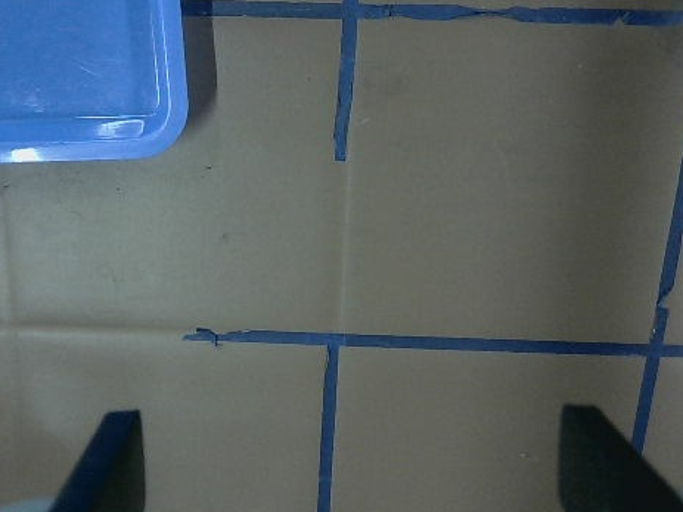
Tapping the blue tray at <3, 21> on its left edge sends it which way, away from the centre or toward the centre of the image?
toward the centre
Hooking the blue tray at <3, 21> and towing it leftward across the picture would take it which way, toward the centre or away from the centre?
away from the centre
